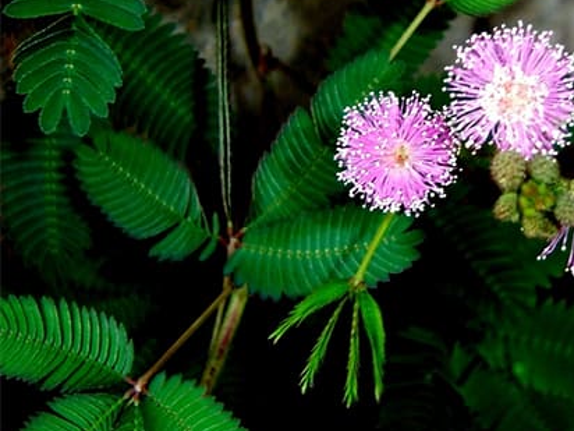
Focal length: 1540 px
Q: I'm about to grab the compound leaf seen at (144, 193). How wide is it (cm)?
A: 1.4 centimeters
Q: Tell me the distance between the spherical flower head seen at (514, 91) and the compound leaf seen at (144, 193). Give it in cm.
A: 6.5 centimeters
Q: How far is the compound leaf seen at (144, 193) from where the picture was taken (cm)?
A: 25.0 centimeters
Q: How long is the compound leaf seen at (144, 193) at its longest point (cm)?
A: 2.7 centimeters
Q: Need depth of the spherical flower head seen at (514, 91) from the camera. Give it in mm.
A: 228 millimeters
